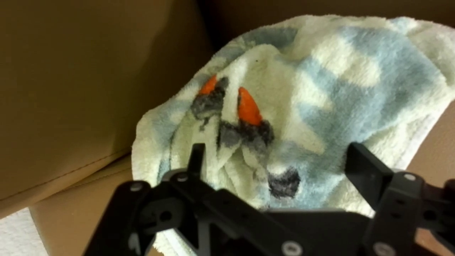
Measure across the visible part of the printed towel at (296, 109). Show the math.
Physical size ≈ 16.7 cm
Edge pixels: (167, 100), (437, 120)
Size in the image = √((437 − 167)² + (120 − 100)²) = 271 px
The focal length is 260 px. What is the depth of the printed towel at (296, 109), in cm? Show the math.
Depth = focal length × physical size / size in the image = 260 × 16.7 / 271 = 16.0 cm
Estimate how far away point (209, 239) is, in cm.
10.0
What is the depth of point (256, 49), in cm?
18.9
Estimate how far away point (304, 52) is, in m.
0.158
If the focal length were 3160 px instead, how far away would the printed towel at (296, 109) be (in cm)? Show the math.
Depth = focal length × physical size / size in the image = 3160 × 16.7 / 271 = 194.7 cm
